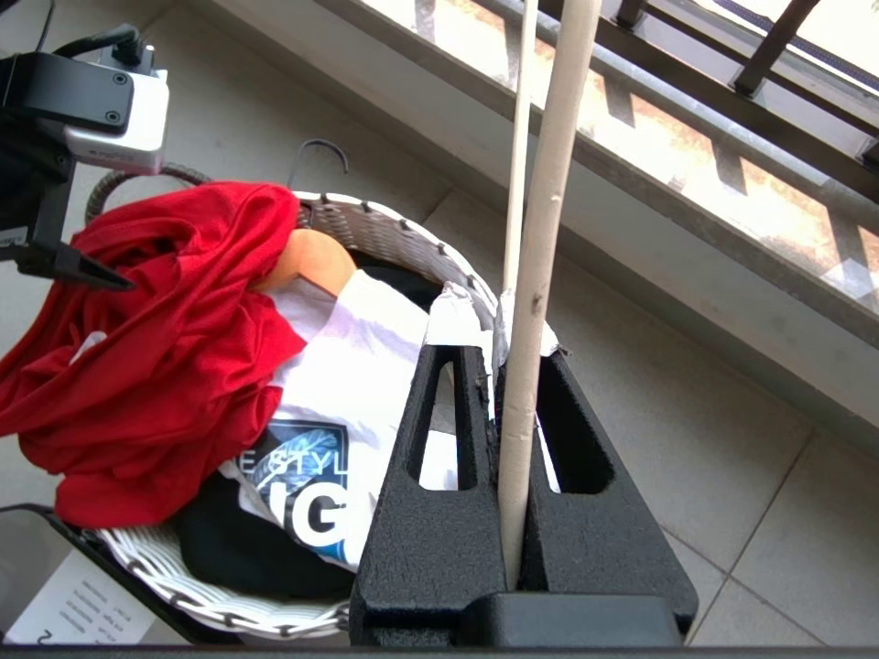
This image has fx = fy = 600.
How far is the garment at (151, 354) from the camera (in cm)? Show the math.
True size ≈ 26.7 cm
Edges: (59, 472), (283, 187)
Size in the image = sqrt((283 - 59)^2 + (472 - 187)^2) = 362 px
Distance = focal length * true size / size in the image = 600 * 26.7 / 362 = 44.3 cm
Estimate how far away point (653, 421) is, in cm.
78.7
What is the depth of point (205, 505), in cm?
46.7
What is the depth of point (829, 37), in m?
0.53
